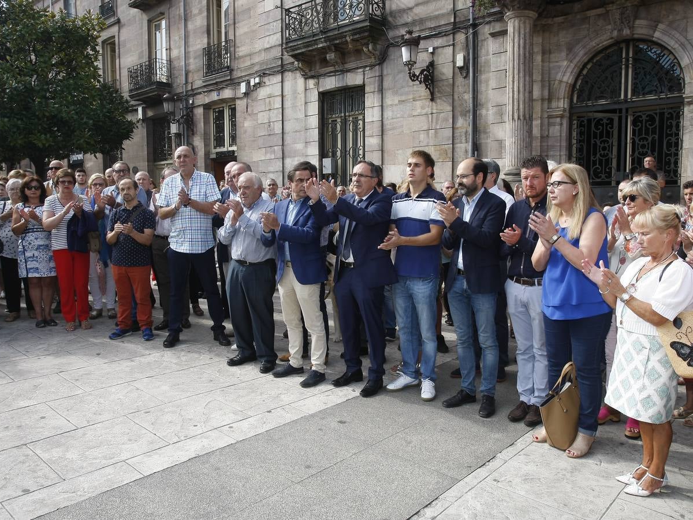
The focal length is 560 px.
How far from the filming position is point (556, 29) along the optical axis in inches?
411

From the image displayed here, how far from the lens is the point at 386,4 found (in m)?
13.0

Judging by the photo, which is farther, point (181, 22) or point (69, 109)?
point (181, 22)

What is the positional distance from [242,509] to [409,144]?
10714mm

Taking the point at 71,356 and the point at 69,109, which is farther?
the point at 69,109

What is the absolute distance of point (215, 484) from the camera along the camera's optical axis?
10.7 ft

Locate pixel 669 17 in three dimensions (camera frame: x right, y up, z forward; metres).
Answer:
(5.47, 4.10, 9.27)

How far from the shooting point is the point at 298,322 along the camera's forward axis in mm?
5383

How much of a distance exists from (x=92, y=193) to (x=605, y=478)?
6.84 meters

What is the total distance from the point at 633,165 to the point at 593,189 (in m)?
0.77

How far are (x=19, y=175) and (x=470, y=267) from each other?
7.16 meters

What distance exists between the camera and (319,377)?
16.6 ft

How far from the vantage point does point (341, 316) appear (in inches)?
193

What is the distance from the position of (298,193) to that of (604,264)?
2.68 meters

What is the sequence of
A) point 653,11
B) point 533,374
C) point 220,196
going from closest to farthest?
point 533,374
point 220,196
point 653,11

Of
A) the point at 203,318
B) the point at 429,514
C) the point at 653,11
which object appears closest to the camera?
the point at 429,514

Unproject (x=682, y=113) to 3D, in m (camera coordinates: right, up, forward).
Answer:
(5.77, 2.51, 9.41)

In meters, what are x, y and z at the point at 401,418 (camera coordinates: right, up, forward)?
(0.42, -1.20, 4.22)

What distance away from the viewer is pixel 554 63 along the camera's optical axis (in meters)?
10.5

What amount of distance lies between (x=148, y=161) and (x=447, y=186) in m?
16.6

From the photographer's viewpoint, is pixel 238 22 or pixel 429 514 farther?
pixel 238 22

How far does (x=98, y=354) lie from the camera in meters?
6.08

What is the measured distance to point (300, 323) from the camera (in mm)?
5410
